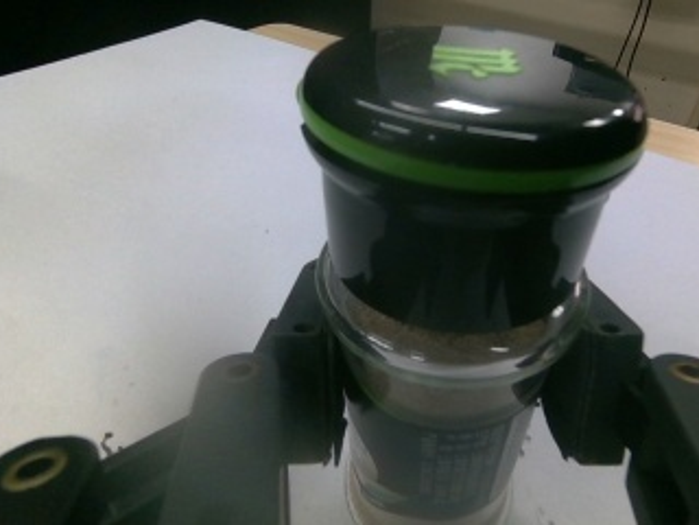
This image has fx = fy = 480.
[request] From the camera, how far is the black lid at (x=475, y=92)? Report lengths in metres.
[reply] Approximately 0.041m
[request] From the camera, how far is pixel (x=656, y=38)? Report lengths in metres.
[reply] Approximately 1.080m
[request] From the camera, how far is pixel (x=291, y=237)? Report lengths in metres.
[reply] Approximately 0.233m
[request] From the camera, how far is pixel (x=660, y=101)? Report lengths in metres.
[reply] Approximately 1.153m
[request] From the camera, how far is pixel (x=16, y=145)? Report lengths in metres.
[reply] Approximately 0.315m
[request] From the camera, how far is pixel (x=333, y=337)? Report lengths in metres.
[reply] Approximately 0.071m
